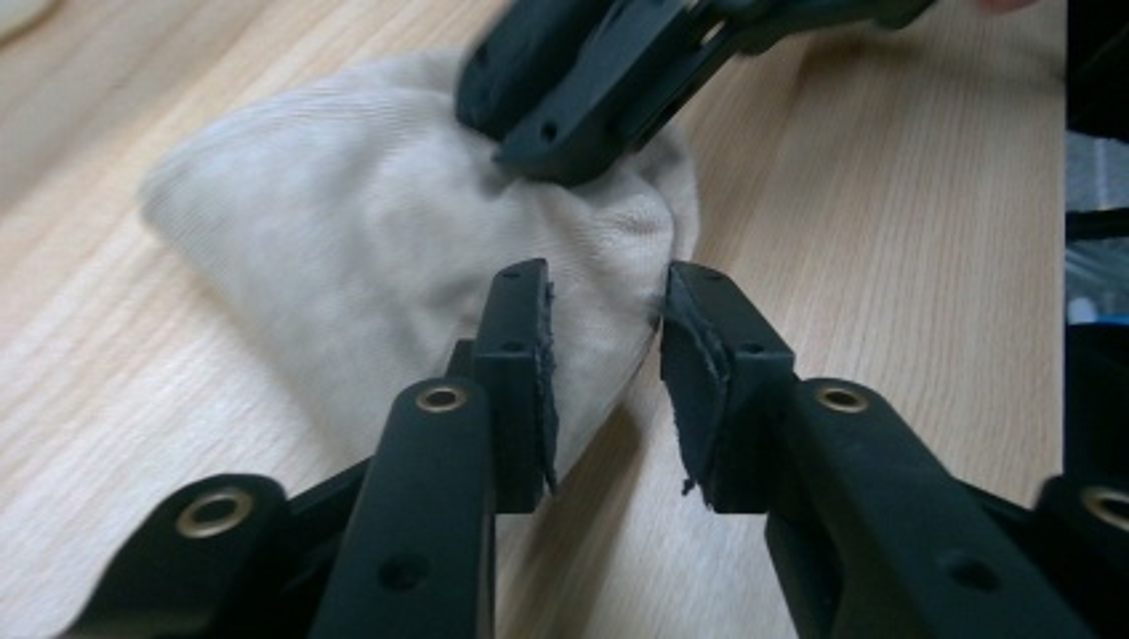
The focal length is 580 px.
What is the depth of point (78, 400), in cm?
10.4
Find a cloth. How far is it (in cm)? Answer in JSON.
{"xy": [334, 203], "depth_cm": 9.2}
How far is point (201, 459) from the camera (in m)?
0.103
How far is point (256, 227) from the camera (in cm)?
8.9
